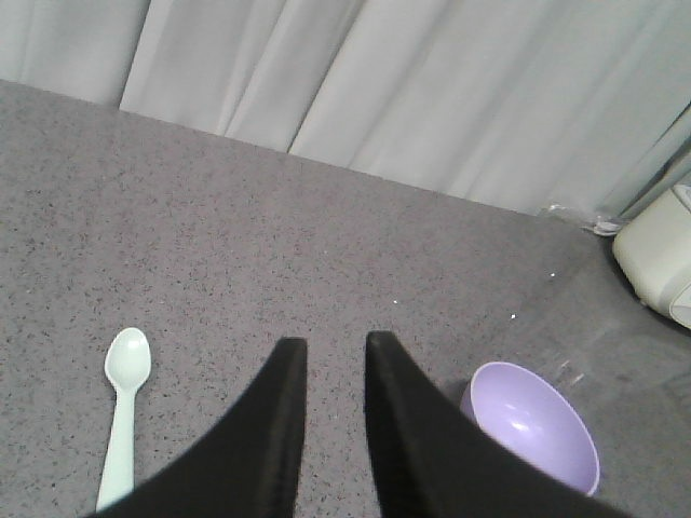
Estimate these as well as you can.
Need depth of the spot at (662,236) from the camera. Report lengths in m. 0.868 m.
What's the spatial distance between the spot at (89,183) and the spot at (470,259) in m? 0.539 m.
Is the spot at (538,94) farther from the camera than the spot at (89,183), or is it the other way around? The spot at (538,94).
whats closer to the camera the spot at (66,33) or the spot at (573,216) The spot at (66,33).
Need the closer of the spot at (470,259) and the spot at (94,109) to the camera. The spot at (94,109).
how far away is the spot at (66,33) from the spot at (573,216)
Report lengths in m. 0.913 m.
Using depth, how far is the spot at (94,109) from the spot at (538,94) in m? 0.643 m.
